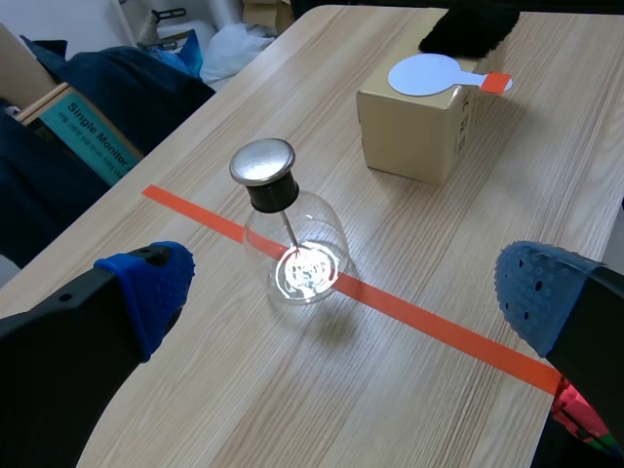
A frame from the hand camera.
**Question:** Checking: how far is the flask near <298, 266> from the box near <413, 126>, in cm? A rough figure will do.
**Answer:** 18cm

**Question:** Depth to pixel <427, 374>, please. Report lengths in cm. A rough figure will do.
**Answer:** 31cm

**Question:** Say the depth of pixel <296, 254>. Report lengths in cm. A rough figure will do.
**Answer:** 33cm

